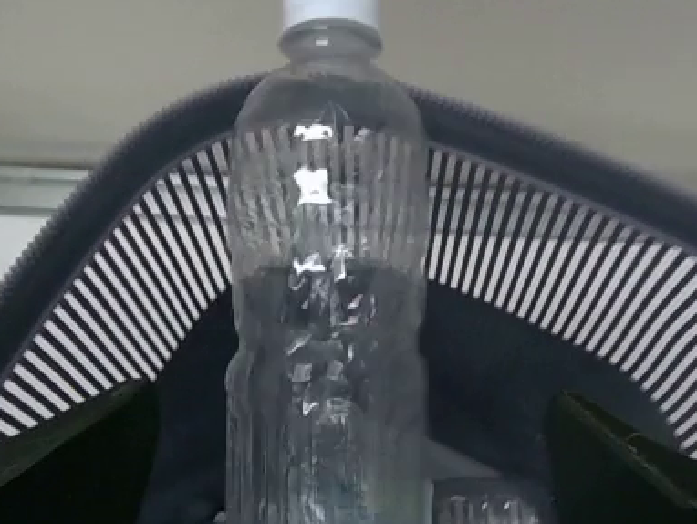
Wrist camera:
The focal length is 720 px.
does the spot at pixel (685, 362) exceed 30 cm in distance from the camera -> No.
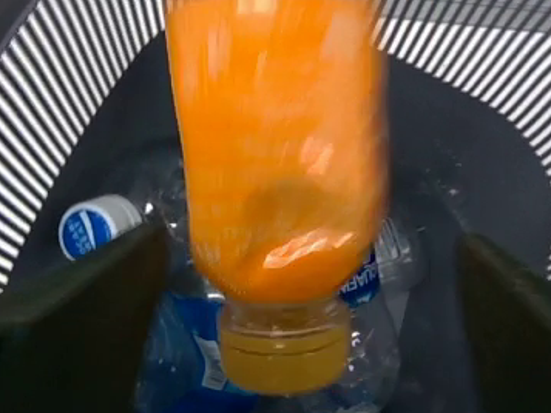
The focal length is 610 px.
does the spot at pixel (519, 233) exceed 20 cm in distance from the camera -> Yes.
